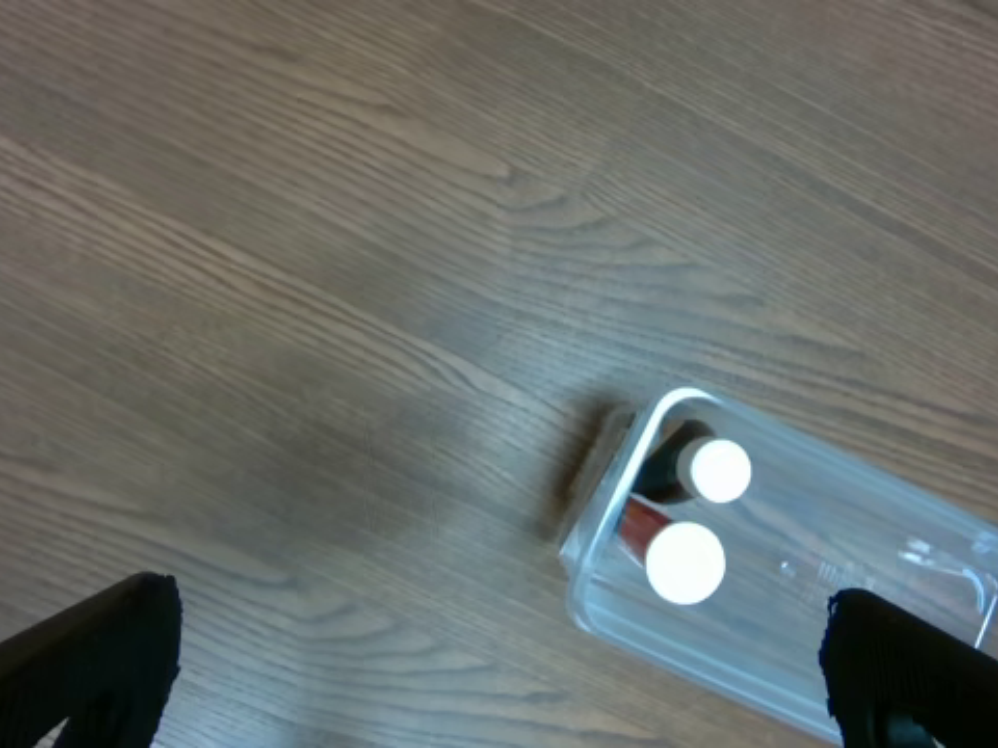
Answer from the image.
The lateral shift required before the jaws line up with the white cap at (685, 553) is 78 millimeters to the right.
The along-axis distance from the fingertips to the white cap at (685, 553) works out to 152 millimeters.
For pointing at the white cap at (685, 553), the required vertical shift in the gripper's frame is down.
